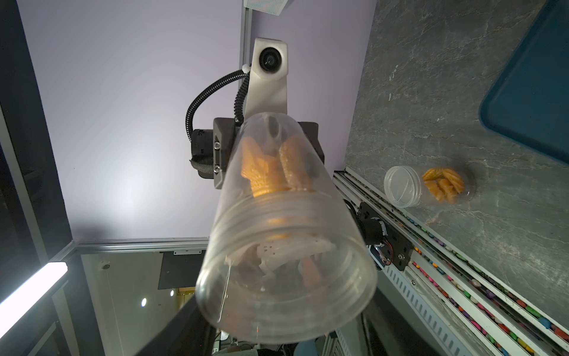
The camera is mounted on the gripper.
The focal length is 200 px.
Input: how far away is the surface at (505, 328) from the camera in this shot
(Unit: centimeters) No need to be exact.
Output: 29cm
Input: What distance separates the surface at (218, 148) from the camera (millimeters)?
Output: 192mm
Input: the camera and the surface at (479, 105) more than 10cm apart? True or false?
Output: True
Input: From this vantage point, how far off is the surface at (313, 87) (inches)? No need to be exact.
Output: 26in
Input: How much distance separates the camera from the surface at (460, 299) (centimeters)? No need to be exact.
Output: 34cm
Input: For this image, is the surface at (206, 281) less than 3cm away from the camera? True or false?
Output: False
